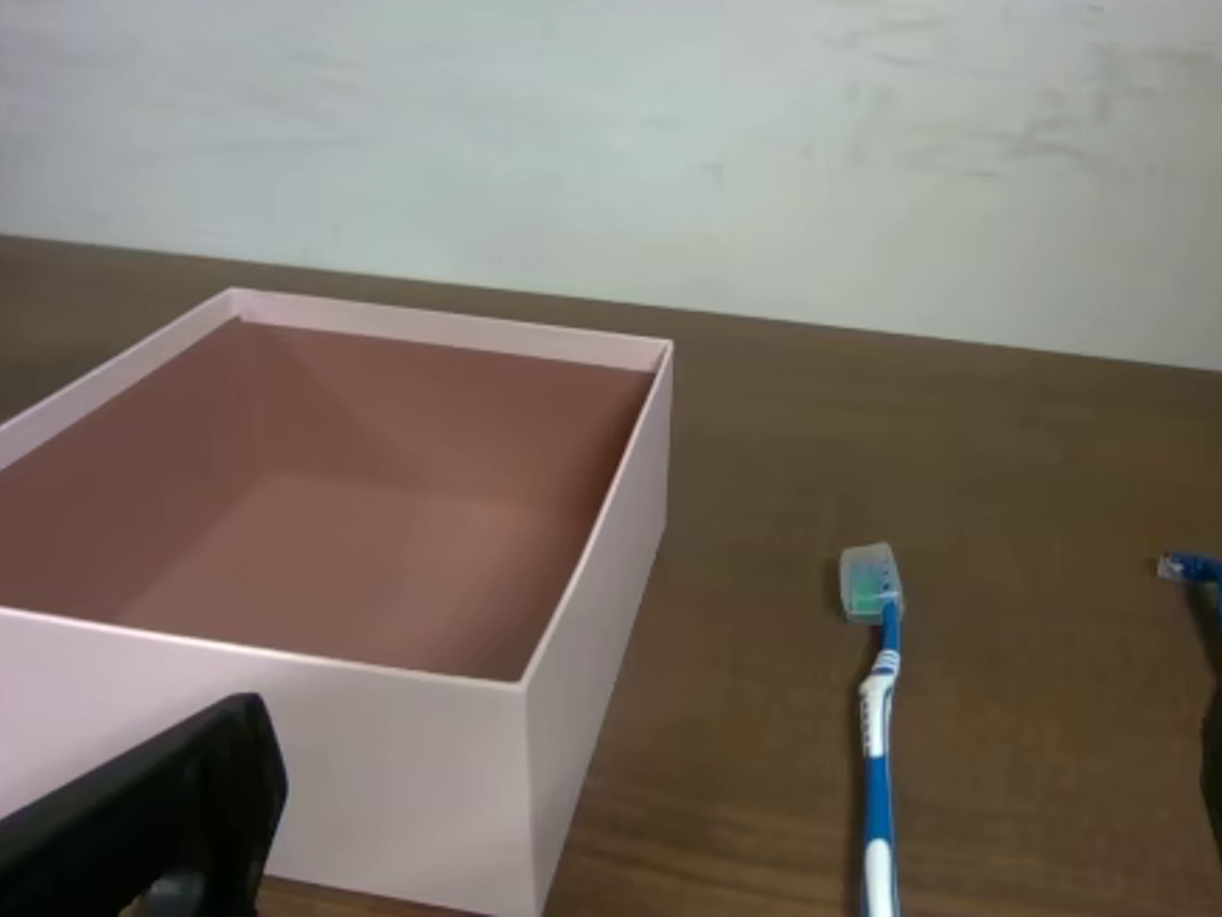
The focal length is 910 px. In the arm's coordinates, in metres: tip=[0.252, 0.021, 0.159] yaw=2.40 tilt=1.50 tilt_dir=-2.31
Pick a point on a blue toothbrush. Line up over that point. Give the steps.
Blue toothbrush: pixel (870, 565)
Spot straight below the gripper: below the image
Offset right in the image ~ 0.072 m
Offset up in the image ~ 0.232 m
Image right, in the arm's axes = (cos(yaw), sin(yaw)) = (cos(2.40), sin(2.40)) = (-0.737, 0.675)
Image up, in the arm's axes = (-sin(yaw), cos(yaw)) = (-0.675, -0.737)
Move = offset right * image right + offset up * image up = 0.072 * (-0.737, 0.675) + 0.232 * (-0.675, -0.737) = (-0.210, -0.122) m
New position = tip + move = (0.252, 0.021) + (-0.210, -0.122) = (0.042, -0.101) m
Length of the move = sqrt((-0.210)**2 + (-0.122)**2) = 0.243 m
Lined up to begin with (within 0.02 m)? 0.243 >= 0.02, so no
